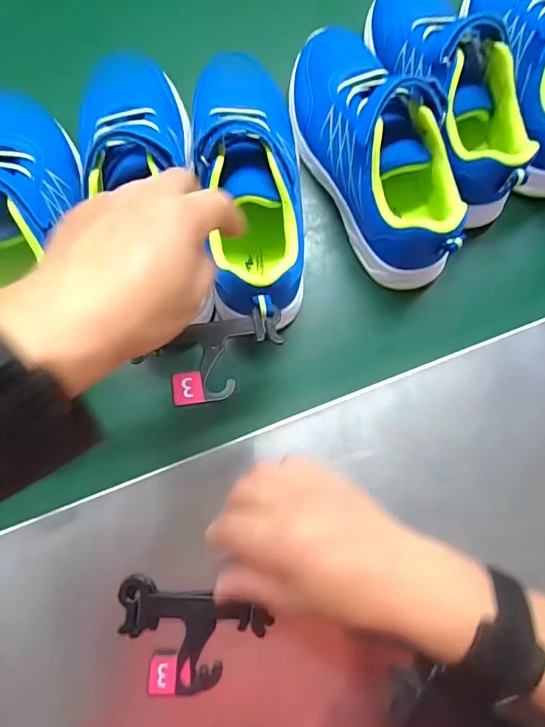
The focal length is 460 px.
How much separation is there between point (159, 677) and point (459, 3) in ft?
2.169

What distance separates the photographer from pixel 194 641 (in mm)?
316

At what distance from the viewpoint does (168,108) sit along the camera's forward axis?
0.370 m

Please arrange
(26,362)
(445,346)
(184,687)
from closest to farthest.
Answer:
(26,362) → (184,687) → (445,346)

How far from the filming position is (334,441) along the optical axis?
0.354 metres

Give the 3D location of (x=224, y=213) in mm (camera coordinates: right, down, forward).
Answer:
(-24, -77, 234)

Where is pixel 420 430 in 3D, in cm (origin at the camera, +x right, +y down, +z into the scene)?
(11.6, 5.2, 35.8)

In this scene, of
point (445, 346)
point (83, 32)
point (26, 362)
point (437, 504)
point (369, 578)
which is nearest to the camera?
point (26, 362)

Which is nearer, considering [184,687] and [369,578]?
[369,578]

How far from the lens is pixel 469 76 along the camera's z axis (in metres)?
0.404

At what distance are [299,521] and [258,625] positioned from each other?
5.24 inches

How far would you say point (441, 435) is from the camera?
0.363 meters

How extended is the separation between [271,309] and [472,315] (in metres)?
0.228

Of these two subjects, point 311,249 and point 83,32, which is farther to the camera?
point 83,32

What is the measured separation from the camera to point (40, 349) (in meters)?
0.160

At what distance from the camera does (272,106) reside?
39.7 cm

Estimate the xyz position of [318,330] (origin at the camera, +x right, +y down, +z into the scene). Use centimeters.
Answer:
(4.1, -2.9, 40.8)

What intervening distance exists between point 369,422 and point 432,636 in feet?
0.509

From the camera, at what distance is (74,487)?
370 mm

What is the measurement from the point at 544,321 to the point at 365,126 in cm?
22.1

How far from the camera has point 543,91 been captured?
389 millimetres

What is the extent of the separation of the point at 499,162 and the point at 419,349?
16.7 cm

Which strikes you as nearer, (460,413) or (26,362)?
(26,362)
